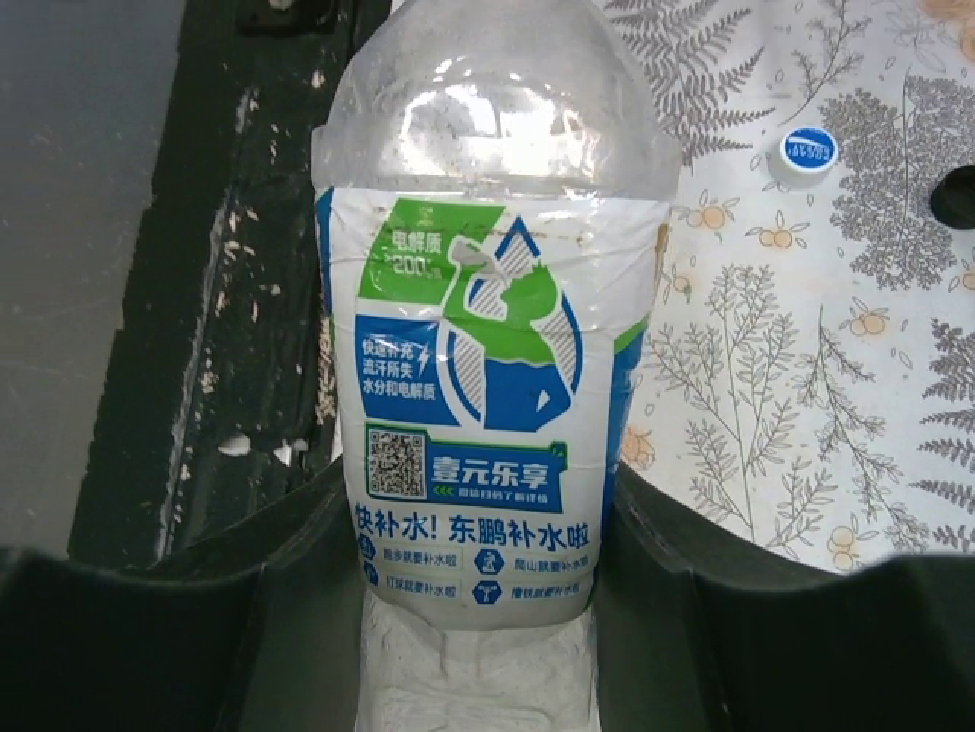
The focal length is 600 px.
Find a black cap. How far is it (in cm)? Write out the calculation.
Position in the image: (952, 199)
Edges: (952, 171), (952, 226)
Size in the image = 226 - 171 = 55 px
Real size ≈ 2.7 cm
Distance from the camera = focal length * real size / size in the image = 600 * 2.7 / 55 = 29.5 cm
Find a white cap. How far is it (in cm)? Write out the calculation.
Position in the image: (803, 156)
Edges: (780, 141), (826, 172)
Size in the image = sqrt((826 - 780)^2 + (172 - 141)^2) = 55 px
Real size ≈ 2.9 cm
Distance from the camera = focal length * real size / size in the image = 600 * 2.9 / 55 = 31.6 cm
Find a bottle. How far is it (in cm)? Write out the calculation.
Position in the image: (495, 168)
Edges: (329, 315), (648, 315)
Size in the image = 648 - 329 = 319 px
Real size ≈ 4.9 cm
Distance from the camera = focal length * real size / size in the image = 600 * 4.9 / 319 = 9.2 cm
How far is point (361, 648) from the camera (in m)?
0.107
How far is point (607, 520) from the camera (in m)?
0.098
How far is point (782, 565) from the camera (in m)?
0.073
